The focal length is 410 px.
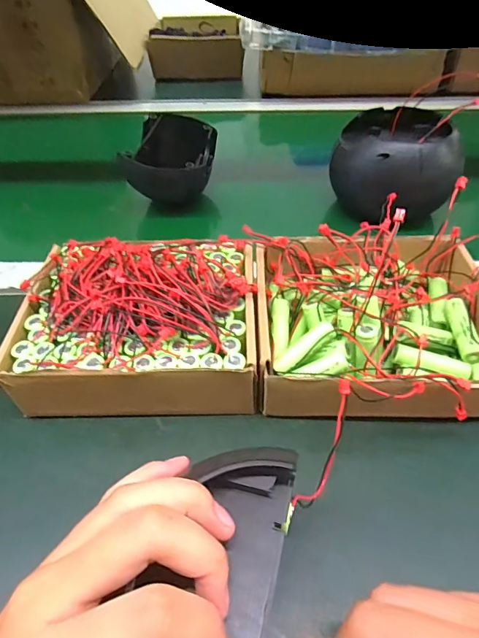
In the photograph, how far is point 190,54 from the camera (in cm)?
78.2

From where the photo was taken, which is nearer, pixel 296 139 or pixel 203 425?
pixel 203 425

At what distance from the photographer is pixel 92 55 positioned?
2.332ft

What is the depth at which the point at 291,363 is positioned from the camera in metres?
0.280

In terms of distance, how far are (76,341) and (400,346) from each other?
0.713ft

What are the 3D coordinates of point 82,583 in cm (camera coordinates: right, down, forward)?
(-4.9, 8.3, 12.9)

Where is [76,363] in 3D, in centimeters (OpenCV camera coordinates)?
(-10.3, 2.8, 25.9)

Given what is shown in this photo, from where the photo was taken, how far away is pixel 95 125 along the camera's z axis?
2.409 feet

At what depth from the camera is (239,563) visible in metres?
0.162

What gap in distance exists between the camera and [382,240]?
334 mm

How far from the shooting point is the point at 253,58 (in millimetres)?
774

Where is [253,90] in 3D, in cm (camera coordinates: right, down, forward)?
(2.8, -46.8, 83.8)

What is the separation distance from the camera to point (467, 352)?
0.272 meters

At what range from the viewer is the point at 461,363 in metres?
0.278

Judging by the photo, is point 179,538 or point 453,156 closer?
point 179,538

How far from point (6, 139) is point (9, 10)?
0.194 m

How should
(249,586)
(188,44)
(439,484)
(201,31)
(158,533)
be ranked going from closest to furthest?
(158,533) < (249,586) < (439,484) < (188,44) < (201,31)

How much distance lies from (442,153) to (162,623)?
0.442m

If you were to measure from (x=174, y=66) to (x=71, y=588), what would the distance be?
87.5cm

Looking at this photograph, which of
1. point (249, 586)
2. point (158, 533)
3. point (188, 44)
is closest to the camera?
point (158, 533)

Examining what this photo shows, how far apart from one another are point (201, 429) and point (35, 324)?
13.7 centimetres

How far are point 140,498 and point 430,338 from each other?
0.228 meters

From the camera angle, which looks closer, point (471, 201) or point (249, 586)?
point (249, 586)
